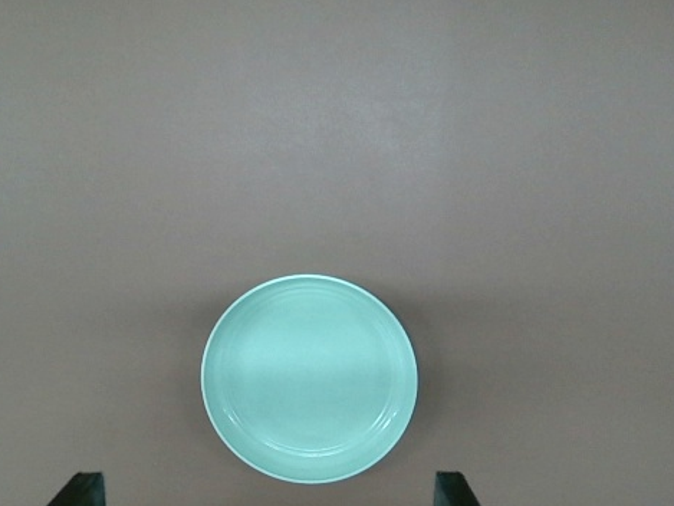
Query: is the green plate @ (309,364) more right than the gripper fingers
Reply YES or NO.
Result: YES
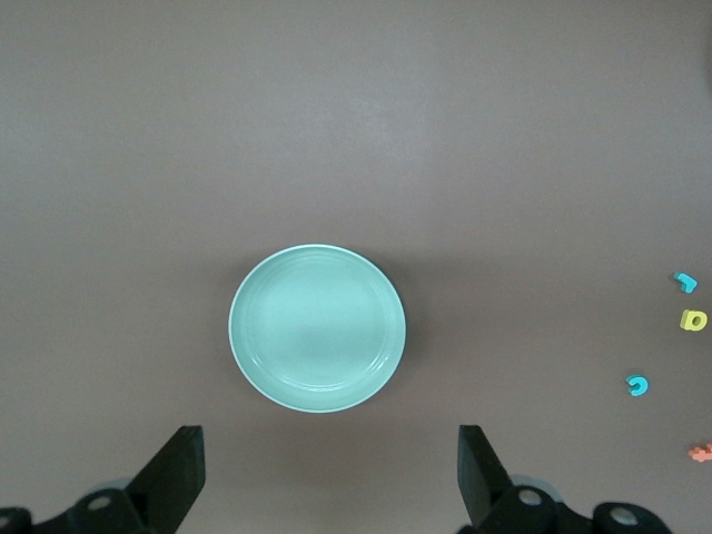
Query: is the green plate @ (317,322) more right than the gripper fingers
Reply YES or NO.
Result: NO
